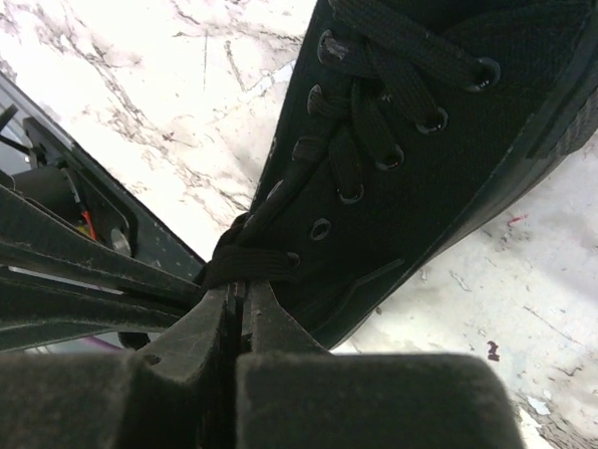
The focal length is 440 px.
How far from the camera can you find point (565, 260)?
155mm

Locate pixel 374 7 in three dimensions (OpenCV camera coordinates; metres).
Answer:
(0.019, -0.055, 0.112)

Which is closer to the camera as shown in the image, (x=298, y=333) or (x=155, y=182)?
(x=298, y=333)

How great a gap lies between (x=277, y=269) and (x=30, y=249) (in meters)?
0.07

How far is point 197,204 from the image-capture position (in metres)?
0.29

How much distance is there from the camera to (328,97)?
5.25 inches

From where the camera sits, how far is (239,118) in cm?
23.1

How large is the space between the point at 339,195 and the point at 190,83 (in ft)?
0.49

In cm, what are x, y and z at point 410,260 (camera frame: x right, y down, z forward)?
(3.8, 1.2, 15.3)

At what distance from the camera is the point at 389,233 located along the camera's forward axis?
14.7 cm

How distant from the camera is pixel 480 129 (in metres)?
0.12

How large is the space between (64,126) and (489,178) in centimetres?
38.2

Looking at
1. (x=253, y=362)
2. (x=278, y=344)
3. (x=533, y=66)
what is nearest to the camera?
(x=253, y=362)

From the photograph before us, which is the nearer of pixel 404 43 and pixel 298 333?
pixel 298 333

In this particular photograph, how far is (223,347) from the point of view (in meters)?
0.08

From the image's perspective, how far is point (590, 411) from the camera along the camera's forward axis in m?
0.17

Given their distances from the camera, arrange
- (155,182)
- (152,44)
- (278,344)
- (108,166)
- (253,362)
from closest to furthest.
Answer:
1. (253,362)
2. (278,344)
3. (152,44)
4. (155,182)
5. (108,166)

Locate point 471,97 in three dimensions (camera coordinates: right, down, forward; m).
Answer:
(0.044, -0.032, 0.114)

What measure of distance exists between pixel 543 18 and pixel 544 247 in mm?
86

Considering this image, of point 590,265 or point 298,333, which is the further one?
point 590,265

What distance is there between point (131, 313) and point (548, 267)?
140 mm

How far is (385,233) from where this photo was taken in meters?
0.15

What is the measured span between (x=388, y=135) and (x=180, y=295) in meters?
0.07
